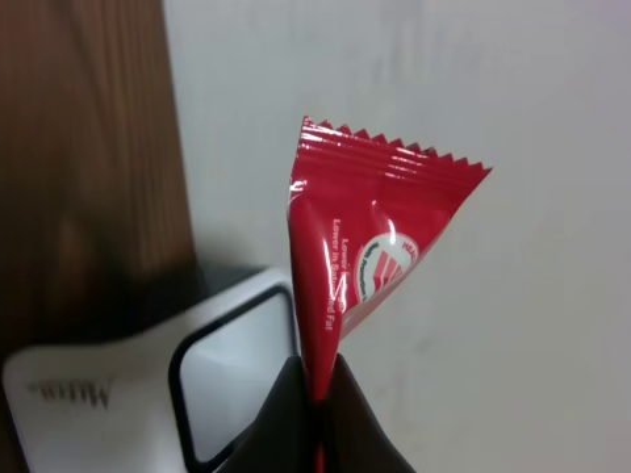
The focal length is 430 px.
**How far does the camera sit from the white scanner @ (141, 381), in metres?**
0.167 metres.

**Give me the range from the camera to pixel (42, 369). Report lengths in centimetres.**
16.5 centimetres.

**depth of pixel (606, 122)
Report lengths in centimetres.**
22.6 centimetres.

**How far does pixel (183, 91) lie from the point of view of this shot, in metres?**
0.281 metres.

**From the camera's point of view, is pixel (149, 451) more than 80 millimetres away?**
Yes.

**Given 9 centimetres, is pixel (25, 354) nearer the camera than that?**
No.

